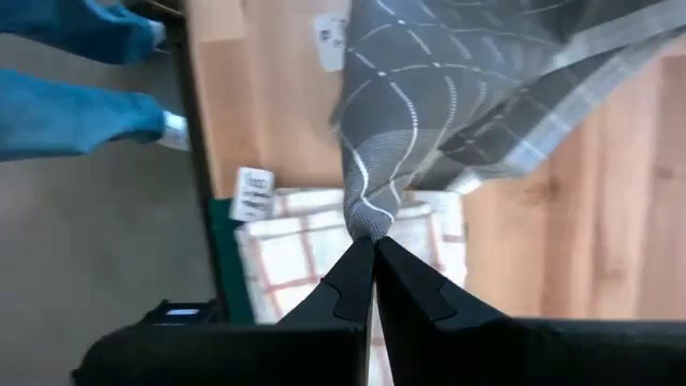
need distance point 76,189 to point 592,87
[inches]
57 in.
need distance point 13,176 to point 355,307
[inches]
64 in.
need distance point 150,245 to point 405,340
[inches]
52 in.
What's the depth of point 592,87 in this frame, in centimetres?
29 cm.
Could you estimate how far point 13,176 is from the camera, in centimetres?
120 cm.
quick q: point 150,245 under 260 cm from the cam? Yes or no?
Yes.
